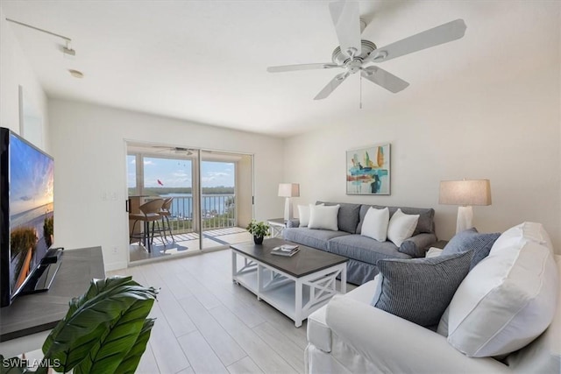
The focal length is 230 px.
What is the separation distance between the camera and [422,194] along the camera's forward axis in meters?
3.17

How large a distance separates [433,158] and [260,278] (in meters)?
2.70

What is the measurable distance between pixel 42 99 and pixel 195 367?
336cm

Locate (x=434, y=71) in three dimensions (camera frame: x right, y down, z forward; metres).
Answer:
(1.57, -1.18, 2.34)

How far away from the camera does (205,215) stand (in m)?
6.15

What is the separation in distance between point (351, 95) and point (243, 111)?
62.5 inches

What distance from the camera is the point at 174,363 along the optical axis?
5.31ft

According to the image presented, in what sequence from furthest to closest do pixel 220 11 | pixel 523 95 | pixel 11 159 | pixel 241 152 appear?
pixel 241 152 → pixel 523 95 → pixel 220 11 → pixel 11 159

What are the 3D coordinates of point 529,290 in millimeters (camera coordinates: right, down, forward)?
(803, 334, 744)

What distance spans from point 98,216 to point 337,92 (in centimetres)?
374

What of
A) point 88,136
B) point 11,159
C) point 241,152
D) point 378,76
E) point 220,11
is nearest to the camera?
point 11,159

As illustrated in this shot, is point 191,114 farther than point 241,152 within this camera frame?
No

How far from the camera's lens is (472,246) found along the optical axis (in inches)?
58.5

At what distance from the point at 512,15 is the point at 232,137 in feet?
13.2

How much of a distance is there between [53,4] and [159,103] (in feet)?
5.64

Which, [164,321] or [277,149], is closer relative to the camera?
[164,321]

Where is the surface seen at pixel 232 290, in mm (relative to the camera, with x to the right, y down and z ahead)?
(-561, 1214, 2701)

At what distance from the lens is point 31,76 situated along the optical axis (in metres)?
2.26

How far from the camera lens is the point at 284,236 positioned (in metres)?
3.98

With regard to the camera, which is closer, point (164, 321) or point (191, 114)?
point (164, 321)

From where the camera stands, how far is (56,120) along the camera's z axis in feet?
9.96

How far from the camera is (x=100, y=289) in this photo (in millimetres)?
684

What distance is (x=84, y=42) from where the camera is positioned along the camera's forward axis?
73.4 inches
